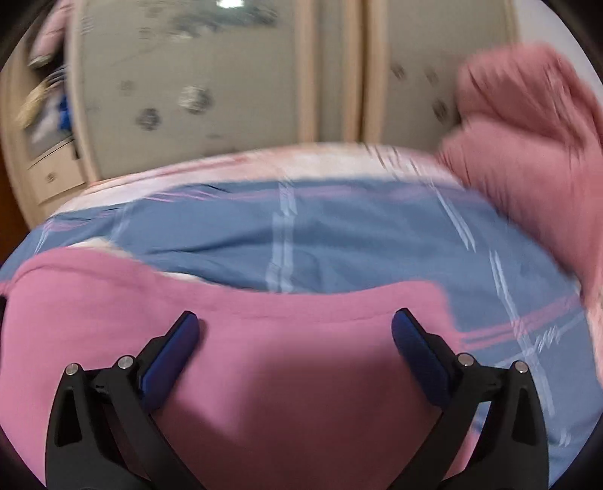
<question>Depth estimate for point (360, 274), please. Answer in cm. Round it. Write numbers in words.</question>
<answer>twenty-four centimetres</answer>
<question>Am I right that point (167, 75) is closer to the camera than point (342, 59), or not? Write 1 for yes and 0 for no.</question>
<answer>1</answer>
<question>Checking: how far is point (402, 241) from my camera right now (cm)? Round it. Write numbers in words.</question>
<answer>twenty-nine centimetres</answer>
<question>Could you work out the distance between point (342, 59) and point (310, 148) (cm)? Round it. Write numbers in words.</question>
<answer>thirty-three centimetres</answer>
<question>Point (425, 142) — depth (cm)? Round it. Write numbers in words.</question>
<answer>seventy-two centimetres</answer>
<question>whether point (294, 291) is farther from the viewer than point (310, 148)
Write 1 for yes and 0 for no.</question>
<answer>0</answer>
